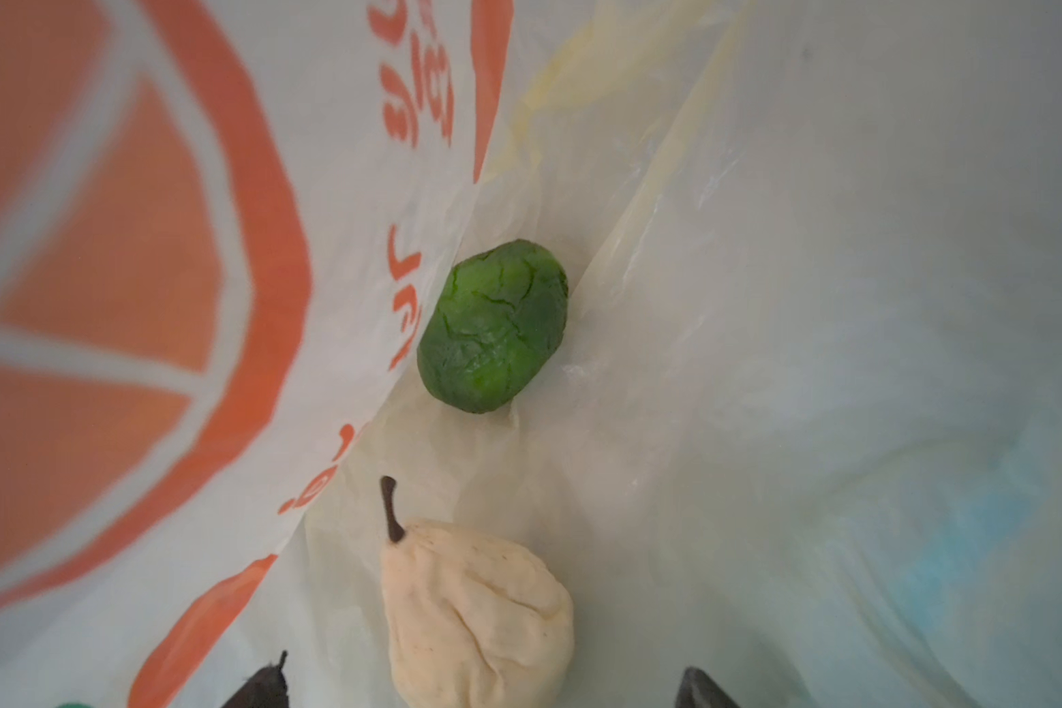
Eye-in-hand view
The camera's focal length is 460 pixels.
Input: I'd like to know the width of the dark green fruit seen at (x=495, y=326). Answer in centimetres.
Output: Roughly 5.8 centimetres.
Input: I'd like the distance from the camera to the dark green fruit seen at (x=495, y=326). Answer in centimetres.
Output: 20.2 centimetres or so.
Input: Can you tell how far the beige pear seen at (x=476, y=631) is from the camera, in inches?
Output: Somewhere near 7.1 inches.
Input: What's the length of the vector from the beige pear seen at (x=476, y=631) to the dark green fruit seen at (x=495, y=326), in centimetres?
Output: The distance is about 11.7 centimetres.
